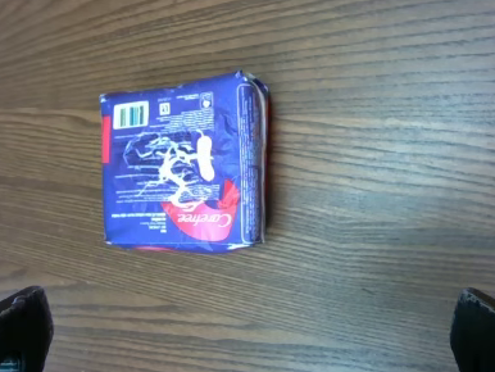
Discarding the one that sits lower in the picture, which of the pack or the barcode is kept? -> the barcode
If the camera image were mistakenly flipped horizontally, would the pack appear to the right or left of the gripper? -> right
